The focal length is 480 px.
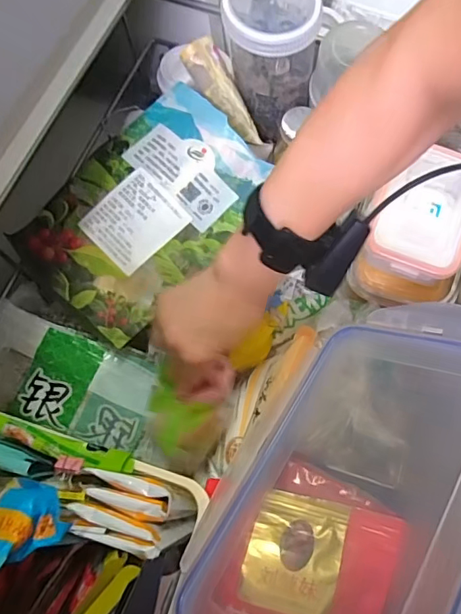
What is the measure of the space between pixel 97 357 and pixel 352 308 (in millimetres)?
262

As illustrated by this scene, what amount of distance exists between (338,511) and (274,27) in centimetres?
45.6

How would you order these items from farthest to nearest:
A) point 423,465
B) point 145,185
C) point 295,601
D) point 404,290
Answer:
point 145,185 > point 404,290 > point 423,465 > point 295,601

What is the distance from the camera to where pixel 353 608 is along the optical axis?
0.34 m

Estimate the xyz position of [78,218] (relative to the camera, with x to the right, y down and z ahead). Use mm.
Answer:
(-151, -88, 536)

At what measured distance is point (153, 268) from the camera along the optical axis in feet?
1.69

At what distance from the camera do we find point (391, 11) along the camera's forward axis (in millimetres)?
695

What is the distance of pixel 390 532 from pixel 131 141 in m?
0.47

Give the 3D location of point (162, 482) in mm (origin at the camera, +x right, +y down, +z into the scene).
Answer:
(-53, 144, 395)

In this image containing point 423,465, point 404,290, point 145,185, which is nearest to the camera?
point 423,465

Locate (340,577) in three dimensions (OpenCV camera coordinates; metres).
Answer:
(0.087, 0.215, 0.356)

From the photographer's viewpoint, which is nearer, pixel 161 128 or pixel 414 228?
pixel 414 228

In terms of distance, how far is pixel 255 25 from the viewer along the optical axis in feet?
1.62

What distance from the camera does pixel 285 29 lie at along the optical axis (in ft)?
1.61

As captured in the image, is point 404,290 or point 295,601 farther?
point 404,290

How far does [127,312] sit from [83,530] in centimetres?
21.3

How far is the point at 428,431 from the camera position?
1.334ft

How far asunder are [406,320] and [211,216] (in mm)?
248

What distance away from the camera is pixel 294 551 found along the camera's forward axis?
368 millimetres

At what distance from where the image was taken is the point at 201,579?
0.32 metres

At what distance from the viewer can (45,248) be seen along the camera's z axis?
53.3cm

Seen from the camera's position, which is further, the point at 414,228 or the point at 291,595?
the point at 414,228

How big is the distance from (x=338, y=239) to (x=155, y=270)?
213 millimetres
